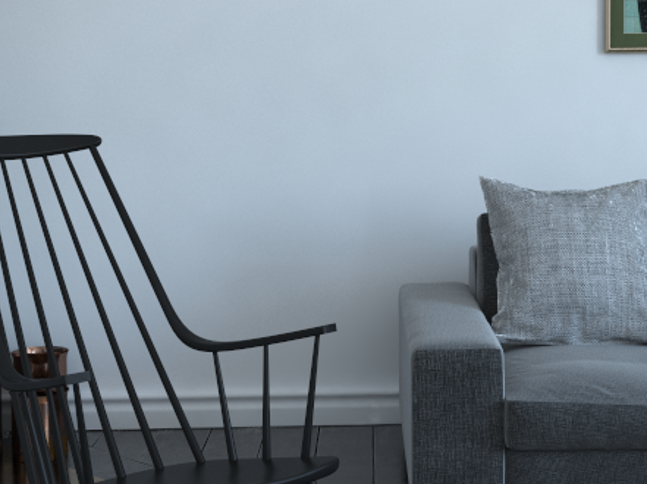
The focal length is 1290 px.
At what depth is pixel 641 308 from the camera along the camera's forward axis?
351 centimetres

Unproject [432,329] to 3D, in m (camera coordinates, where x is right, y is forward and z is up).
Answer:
(0.28, 3.30, -0.22)

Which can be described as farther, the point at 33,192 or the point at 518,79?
the point at 518,79

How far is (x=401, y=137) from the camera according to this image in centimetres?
419

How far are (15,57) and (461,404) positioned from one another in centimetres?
196

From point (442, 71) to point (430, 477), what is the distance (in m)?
1.52

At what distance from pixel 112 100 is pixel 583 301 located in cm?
167

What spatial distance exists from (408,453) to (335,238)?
1.08 metres

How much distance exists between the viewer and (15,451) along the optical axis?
3.98 m

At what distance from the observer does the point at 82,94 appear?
166 inches

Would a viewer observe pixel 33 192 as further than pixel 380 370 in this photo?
No

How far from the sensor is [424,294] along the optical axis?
12.6ft

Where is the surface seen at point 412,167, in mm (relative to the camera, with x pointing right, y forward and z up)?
(293, 4206, 242)

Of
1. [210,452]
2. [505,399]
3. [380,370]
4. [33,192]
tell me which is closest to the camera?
[33,192]

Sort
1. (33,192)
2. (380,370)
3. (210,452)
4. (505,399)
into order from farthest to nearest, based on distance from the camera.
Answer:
(380,370) → (210,452) → (505,399) → (33,192)

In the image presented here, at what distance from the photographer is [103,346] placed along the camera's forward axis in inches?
169

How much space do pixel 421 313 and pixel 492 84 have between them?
3.22ft

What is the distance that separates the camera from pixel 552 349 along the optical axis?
349 cm

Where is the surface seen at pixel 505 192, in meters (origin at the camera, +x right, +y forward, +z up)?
(0.52, 3.69, 0.14)

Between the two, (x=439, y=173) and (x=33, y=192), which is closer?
(x=33, y=192)

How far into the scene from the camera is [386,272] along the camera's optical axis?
425cm

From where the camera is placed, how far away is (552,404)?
3086 mm

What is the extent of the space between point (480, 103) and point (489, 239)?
21.6 inches
